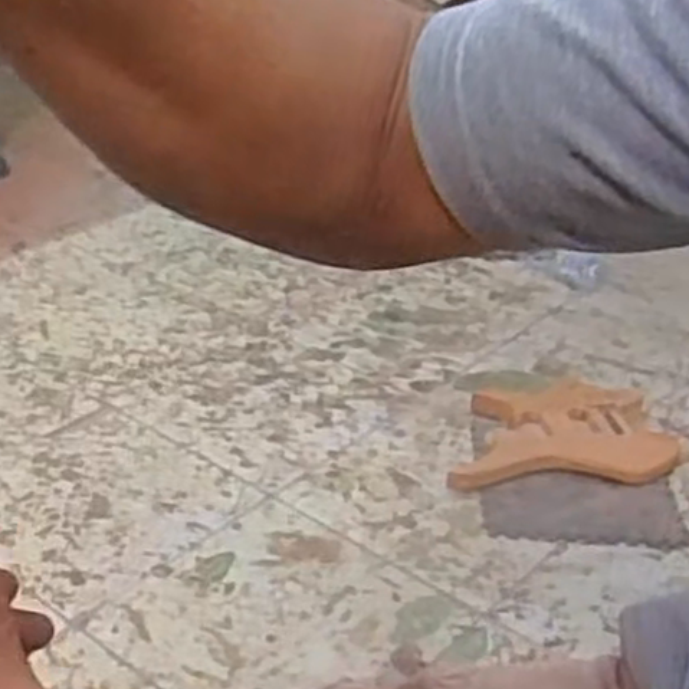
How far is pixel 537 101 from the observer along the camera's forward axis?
1.045 feet

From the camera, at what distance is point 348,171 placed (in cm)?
34.8

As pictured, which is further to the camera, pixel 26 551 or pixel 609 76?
pixel 26 551

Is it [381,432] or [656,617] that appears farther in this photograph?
[381,432]

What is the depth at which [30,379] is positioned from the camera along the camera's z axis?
190.8cm

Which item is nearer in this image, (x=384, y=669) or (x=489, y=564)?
(x=384, y=669)

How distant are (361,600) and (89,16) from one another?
1.24 m

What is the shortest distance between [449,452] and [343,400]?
0.798ft

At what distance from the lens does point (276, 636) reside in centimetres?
137.1

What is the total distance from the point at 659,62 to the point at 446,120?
6.7cm

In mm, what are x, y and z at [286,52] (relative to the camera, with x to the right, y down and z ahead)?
(-17, -84, 320)

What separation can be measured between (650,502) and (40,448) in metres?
0.99

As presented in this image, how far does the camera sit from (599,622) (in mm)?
1429

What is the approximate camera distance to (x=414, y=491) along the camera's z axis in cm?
165.1

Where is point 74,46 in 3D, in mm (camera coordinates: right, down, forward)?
(-72, -78, 285)

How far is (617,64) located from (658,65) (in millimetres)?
11

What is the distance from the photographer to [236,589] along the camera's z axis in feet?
4.74

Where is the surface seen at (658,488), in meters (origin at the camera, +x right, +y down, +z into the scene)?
(0.492, 0.230, 1.680)

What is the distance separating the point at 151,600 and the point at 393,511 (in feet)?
1.34

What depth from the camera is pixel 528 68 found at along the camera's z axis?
320 mm

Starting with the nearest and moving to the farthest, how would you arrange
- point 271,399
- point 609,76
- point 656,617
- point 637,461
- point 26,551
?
point 609,76 < point 656,617 < point 26,551 < point 637,461 < point 271,399

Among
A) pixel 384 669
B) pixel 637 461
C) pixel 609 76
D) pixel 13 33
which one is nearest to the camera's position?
pixel 13 33

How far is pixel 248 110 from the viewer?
0.32 meters
